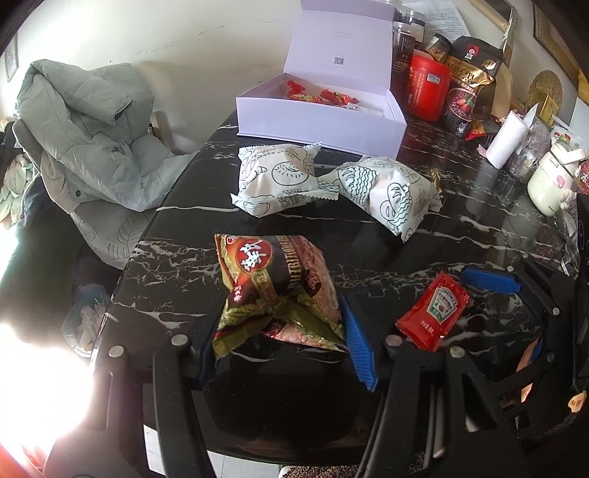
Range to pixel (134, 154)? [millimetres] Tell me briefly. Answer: Estimated at 615 mm.
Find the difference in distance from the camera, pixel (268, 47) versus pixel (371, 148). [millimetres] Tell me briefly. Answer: Roughly 241 mm farther from the camera.
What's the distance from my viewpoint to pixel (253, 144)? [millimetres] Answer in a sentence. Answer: I'd say 284 mm.
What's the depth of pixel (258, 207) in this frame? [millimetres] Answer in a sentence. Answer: It's roughly 176 mm from the lens.
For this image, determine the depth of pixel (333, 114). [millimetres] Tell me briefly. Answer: Somewhere near 241 mm.
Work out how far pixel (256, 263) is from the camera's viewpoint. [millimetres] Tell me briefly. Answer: Approximately 98 mm.
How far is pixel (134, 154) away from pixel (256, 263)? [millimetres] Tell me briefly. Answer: About 788 mm apart.
